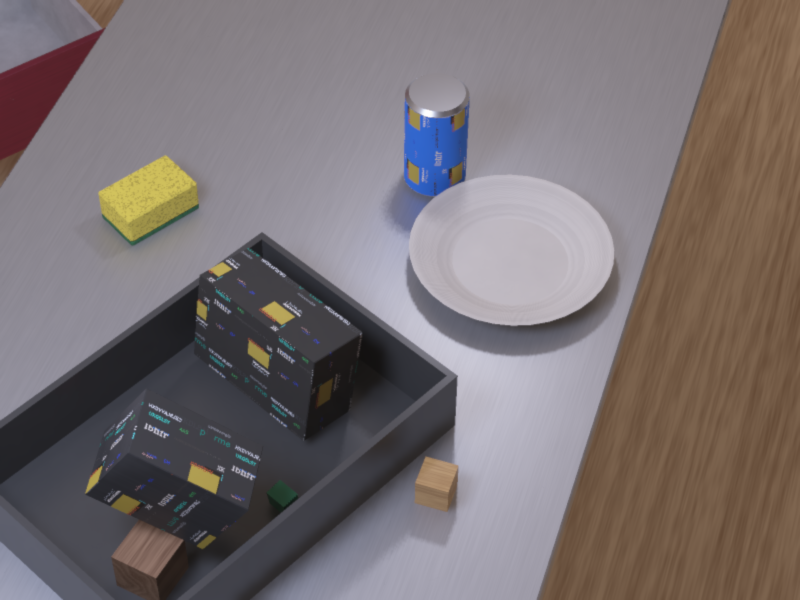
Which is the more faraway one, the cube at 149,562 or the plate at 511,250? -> The plate.
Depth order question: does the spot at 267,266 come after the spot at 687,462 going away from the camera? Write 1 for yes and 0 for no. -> 0
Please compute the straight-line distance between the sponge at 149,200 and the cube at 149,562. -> ~0.4 m.
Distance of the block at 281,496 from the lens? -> ~1.6 m.
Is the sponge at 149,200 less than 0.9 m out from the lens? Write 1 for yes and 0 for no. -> 0
